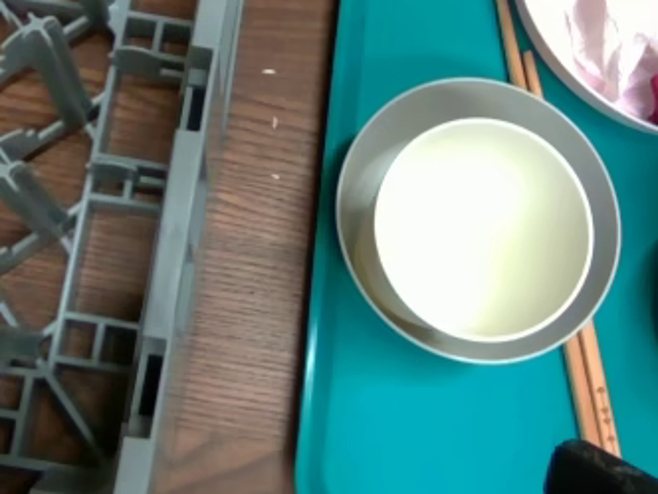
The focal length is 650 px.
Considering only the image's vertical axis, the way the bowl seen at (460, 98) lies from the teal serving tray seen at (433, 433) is up.
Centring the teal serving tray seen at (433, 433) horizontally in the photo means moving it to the left.
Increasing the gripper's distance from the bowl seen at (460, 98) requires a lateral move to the left.
